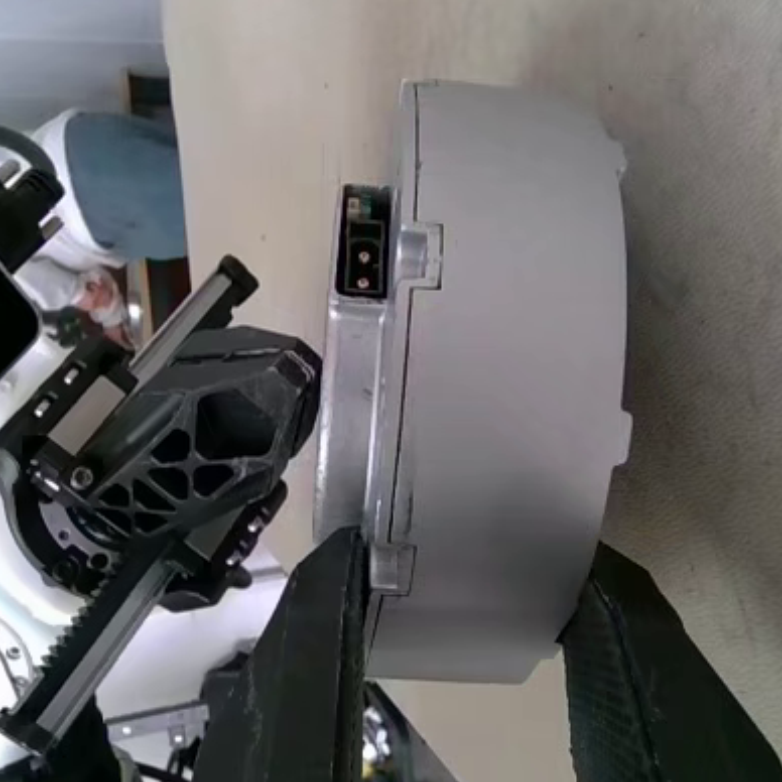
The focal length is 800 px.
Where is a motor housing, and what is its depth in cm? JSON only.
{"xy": [502, 353], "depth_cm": 8.1}
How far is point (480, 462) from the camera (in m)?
0.081
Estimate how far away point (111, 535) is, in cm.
16.6
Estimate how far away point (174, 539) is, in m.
0.166
